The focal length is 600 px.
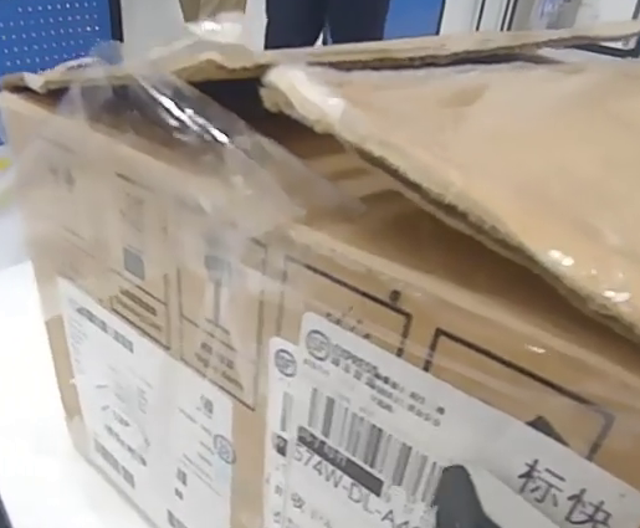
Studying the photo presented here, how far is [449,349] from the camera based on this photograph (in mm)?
119

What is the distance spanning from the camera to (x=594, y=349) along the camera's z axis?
0.10m

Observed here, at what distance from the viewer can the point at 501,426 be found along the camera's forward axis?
0.11 m

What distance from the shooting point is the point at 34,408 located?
0.30 m

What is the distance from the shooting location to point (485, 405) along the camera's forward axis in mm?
116

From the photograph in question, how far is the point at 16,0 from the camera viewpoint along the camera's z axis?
2.08 m

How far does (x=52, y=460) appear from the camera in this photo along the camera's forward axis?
26.4 cm
